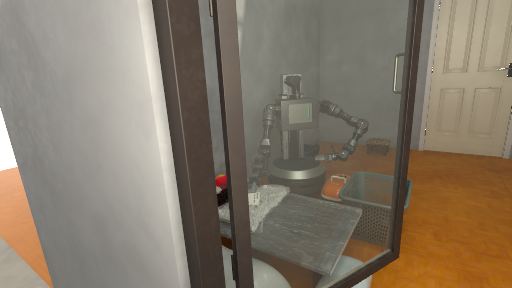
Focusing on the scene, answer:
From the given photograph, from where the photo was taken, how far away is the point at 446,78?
10.419ft

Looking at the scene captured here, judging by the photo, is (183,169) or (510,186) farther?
(510,186)

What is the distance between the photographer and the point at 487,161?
2.96m

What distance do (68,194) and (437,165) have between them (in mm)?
3382

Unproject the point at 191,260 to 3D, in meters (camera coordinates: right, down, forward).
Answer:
(-0.159, 0.287, 0.636)

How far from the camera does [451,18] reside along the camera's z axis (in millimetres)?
3030

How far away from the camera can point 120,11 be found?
0.52m

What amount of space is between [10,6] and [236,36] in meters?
0.80

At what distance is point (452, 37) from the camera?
3058 mm

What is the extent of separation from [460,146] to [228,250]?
3.43 metres

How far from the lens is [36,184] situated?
1114 mm

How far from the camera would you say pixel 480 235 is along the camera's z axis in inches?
65.85

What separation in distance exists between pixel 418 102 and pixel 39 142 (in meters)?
3.86

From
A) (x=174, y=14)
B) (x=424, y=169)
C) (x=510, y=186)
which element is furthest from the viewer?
(x=424, y=169)

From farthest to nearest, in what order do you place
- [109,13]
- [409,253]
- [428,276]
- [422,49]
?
[422,49], [409,253], [428,276], [109,13]

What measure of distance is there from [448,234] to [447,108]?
2.18 m

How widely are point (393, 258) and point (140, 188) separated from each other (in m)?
1.09

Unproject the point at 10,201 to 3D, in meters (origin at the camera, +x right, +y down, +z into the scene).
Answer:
(-2.443, 0.572, 2.567)

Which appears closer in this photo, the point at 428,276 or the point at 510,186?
the point at 428,276

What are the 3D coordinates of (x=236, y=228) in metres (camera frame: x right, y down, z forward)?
(-0.051, 0.222, 0.679)

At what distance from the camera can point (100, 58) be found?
23.50 inches

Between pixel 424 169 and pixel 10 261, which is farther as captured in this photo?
pixel 424 169

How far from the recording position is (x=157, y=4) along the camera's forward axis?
0.50 metres
